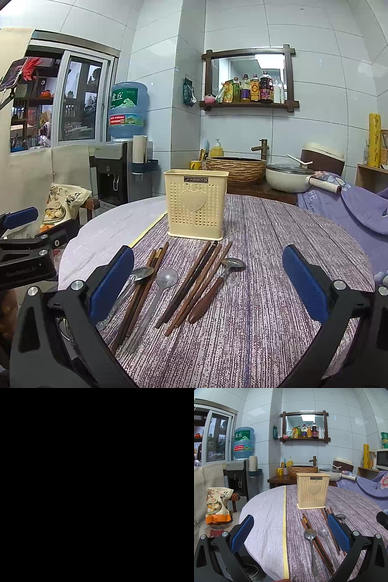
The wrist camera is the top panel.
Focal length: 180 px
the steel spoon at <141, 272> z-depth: 280 mm
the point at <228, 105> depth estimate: 1255 mm
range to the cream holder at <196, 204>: 407 mm
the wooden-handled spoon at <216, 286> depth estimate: 252 mm
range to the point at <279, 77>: 1077 mm
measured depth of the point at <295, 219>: 529 mm
